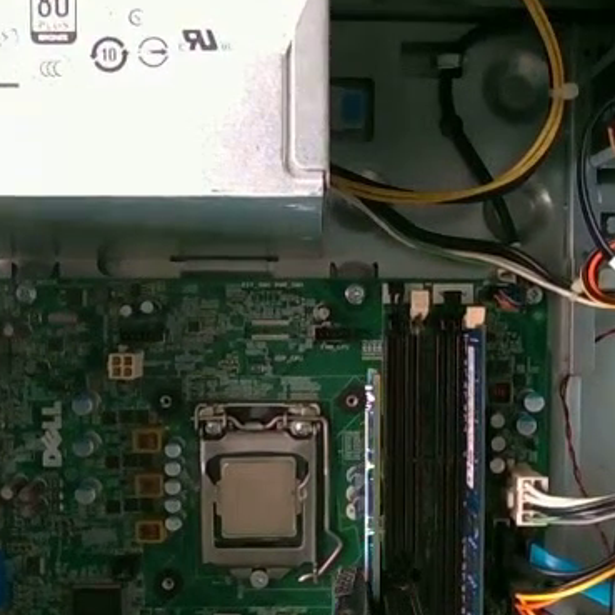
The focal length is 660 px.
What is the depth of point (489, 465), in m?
0.262
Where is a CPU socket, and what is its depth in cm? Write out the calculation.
Pixel: (262, 449)
Edges: (261, 404), (261, 569)
Span in pixels = 569 - 404 = 165 px
Actual span ≈ 6.6 cm
Depth = focal length × actual span / span in pixels = 660 × 6.6 / 165 = 26.4 cm
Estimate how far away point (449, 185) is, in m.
0.275
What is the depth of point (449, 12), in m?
0.268
